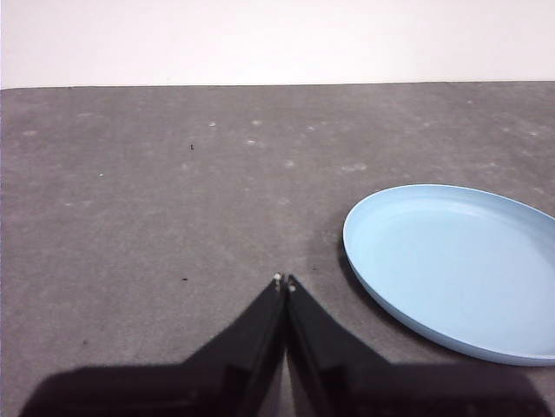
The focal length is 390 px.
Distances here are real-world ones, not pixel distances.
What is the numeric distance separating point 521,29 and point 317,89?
44.0 cm

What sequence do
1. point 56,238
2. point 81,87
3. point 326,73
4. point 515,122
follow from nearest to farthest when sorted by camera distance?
point 56,238 → point 515,122 → point 81,87 → point 326,73

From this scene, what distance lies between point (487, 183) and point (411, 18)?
0.44m

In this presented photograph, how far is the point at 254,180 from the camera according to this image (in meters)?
0.43

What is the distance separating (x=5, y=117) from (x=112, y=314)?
0.45 meters

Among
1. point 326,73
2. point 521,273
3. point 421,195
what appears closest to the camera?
point 521,273

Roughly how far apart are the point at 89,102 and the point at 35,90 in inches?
4.53

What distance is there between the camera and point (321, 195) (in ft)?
1.36

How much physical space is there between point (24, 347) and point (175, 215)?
6.31 inches

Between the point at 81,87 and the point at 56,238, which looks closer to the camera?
the point at 56,238

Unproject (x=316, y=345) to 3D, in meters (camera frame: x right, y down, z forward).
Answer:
(0.008, 0.030, 0.085)

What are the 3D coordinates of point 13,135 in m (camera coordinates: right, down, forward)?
(-0.338, -0.094, 0.514)

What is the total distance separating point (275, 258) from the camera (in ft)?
1.06

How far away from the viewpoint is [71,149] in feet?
1.58

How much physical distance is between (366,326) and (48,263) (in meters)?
0.24

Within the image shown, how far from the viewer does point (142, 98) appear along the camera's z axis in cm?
65.4

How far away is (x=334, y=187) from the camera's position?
430 millimetres

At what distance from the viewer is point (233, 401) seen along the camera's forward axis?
2.38 inches

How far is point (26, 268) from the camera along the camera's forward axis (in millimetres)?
304

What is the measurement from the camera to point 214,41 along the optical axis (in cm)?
70.3

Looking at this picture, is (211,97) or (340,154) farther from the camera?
(211,97)

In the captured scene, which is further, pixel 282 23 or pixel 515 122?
pixel 282 23

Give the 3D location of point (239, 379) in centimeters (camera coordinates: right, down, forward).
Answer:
(-0.6, 2.8, 6.4)
